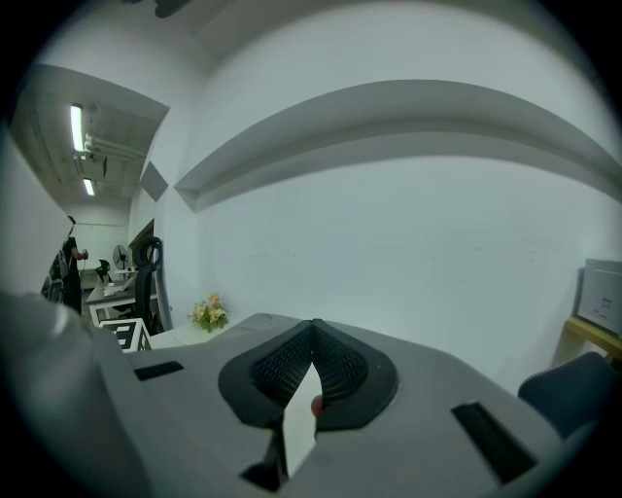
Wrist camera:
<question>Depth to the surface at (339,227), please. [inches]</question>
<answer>About 17.1 inches</answer>
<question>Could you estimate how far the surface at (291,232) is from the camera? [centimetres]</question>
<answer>About 50.0 centimetres</answer>
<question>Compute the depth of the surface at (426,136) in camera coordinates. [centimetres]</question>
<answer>About 31.6 centimetres</answer>
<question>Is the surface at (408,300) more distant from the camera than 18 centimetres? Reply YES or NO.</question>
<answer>YES</answer>
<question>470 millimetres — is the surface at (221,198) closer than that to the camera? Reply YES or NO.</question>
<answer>NO</answer>
